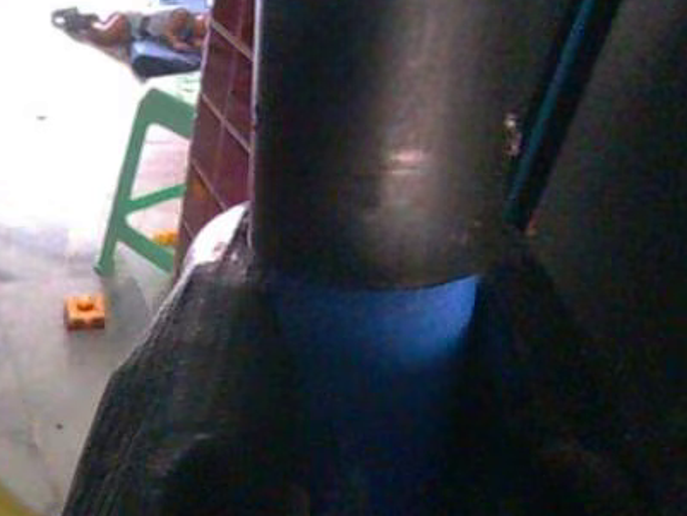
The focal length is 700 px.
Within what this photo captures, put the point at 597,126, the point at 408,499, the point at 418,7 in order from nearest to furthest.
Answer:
the point at 418,7, the point at 408,499, the point at 597,126

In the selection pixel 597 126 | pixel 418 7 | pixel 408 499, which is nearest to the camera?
pixel 418 7

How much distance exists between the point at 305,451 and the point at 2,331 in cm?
130.1

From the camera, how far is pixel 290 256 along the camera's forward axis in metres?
0.065

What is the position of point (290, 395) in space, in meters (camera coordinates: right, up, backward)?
(-0.005, -0.013, -0.067)

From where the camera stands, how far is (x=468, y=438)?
72mm

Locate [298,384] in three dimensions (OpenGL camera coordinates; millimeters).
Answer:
(-4, -12, -69)

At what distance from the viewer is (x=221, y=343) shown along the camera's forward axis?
0.205 feet

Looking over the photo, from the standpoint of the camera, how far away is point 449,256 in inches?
2.53

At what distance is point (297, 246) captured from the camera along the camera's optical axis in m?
0.064

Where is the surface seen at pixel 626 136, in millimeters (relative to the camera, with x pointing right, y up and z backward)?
(134, 59, -341)

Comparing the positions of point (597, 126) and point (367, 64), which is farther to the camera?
point (597, 126)

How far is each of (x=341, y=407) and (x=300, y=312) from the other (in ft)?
0.035

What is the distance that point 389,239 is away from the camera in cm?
6.2

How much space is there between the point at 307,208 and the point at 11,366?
1.242 metres

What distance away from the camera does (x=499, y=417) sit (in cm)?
6.6

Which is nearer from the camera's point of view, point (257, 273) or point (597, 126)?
point (257, 273)

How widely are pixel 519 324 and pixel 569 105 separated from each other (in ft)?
0.968

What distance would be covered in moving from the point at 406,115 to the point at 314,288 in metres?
0.018

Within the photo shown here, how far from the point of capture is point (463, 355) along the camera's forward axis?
0.070 m

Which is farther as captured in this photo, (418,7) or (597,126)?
(597,126)

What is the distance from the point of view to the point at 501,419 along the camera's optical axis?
0.066m
